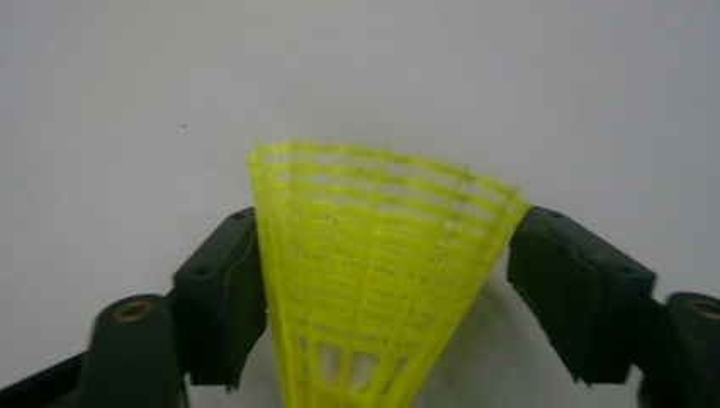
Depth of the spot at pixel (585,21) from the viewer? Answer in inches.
The camera is 6 in from the spot at pixel (585,21).
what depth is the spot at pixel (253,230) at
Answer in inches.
I'd estimate 3 in.
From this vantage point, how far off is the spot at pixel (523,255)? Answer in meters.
That's 0.08 m.
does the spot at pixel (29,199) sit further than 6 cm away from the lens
yes
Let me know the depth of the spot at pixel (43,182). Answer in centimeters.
Looks like 12 cm.
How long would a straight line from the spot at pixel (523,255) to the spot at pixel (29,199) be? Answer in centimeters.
roughly 15 cm
